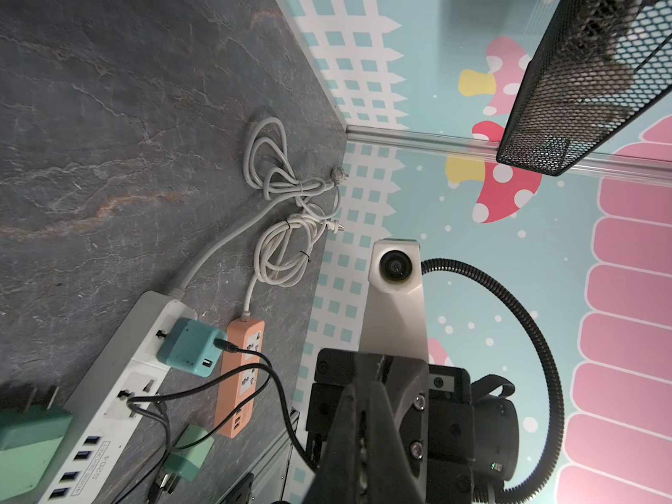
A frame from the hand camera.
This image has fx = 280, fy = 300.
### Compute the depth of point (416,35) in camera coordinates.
Close to 43.0cm.

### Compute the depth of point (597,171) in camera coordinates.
Close to 60.0cm.

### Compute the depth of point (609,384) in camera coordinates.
Close to 56.3cm.

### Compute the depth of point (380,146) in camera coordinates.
Close to 77.9cm.

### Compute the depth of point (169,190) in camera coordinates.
Close to 29.2cm.

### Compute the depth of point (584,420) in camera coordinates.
Close to 57.2cm.

